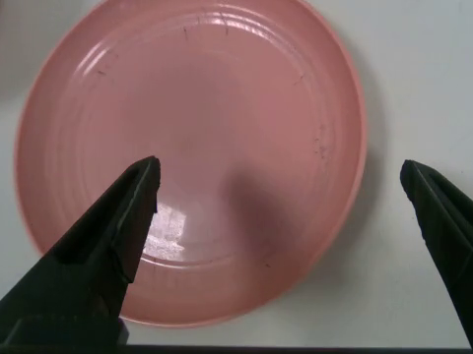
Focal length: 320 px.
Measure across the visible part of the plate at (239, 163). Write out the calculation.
True size: about 18.1 cm
Endpoints: (15, 163), (364, 163)
Size in the image = 364 - 15 = 349 px
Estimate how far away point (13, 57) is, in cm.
22.1
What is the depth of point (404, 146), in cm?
17.3
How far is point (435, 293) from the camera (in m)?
0.155
